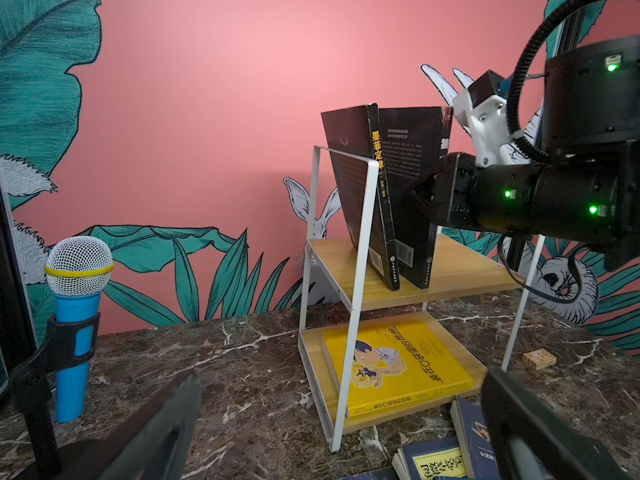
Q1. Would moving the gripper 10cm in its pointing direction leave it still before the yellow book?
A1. Yep

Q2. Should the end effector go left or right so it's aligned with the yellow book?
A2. Right

